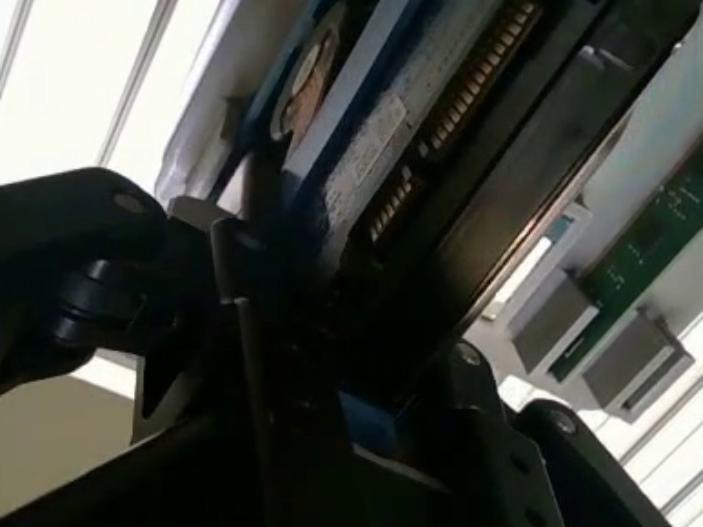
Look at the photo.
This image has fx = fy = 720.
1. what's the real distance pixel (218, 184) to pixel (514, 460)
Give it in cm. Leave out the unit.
14.3
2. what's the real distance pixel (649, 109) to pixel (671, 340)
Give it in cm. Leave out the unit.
8.7
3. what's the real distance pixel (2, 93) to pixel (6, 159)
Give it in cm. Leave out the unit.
2.4
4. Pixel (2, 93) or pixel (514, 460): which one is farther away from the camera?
pixel (2, 93)
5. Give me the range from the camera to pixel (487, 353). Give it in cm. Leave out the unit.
28.3
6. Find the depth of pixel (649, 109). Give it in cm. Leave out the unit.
24.3
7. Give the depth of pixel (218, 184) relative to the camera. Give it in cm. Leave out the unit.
21.7
